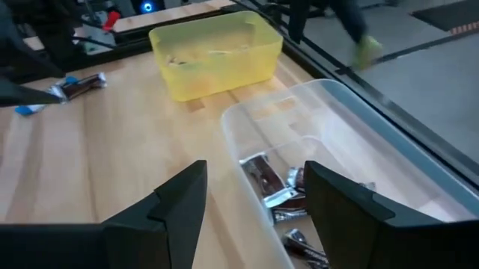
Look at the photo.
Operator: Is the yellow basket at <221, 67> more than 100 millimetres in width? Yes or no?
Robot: Yes.
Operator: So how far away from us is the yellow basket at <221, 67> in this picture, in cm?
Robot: 34.8 centimetres, roughly.
